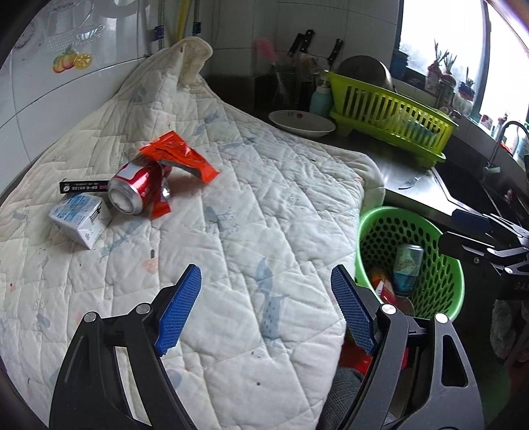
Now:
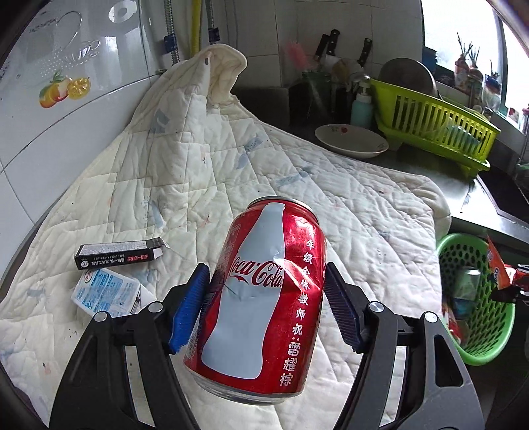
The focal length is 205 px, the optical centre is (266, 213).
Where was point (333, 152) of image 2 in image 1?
[279, 129]
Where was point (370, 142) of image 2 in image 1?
[317, 124]
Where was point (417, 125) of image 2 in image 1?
[366, 113]
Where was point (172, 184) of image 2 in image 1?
[141, 141]
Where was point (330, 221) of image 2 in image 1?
[256, 173]
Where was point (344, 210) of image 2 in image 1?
[271, 168]
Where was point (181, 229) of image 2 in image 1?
hidden
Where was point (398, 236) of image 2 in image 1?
[316, 190]
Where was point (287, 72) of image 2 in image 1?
[258, 64]
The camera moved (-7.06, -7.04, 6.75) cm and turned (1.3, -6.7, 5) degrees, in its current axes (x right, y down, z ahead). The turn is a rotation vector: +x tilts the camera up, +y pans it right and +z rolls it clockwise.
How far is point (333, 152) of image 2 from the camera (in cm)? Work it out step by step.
In image 1: (279, 129)
Lens distortion: too large to triangulate
Estimated depth ≈ 39.6 cm
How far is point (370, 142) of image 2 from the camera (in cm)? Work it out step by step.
In image 1: (317, 124)
Lens distortion: too large to triangulate
Estimated depth ≈ 45.5 cm
